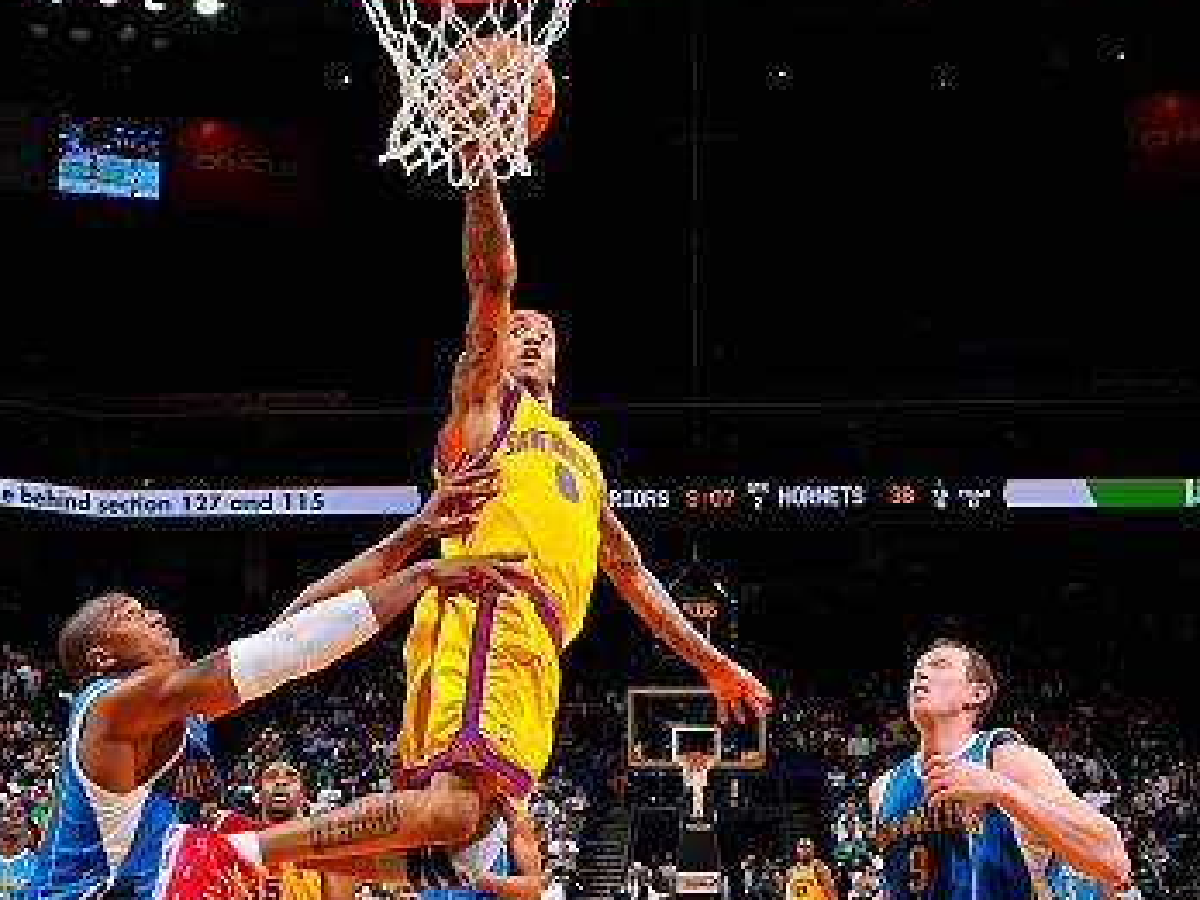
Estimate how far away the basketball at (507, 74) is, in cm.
519.5
